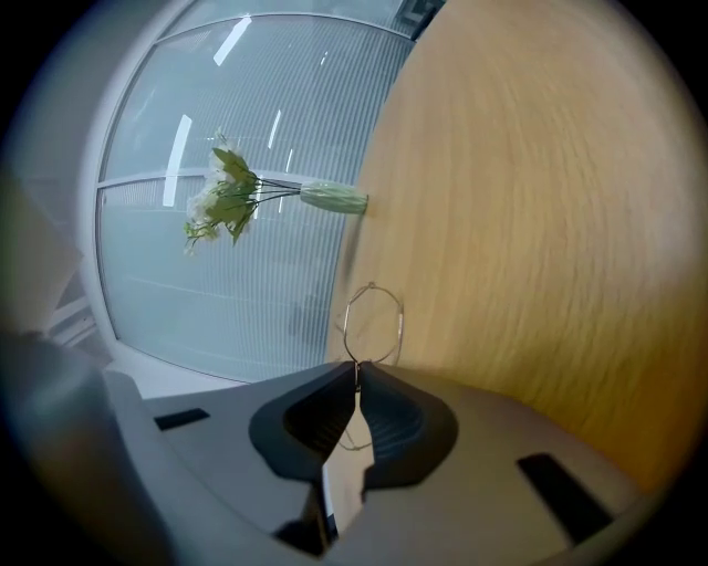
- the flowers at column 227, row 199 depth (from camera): 0.197 m
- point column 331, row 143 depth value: 0.551 m
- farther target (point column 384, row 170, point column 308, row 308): point column 308, row 308
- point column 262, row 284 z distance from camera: 0.679 m
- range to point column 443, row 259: 0.089 m
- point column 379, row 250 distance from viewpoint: 0.198 m
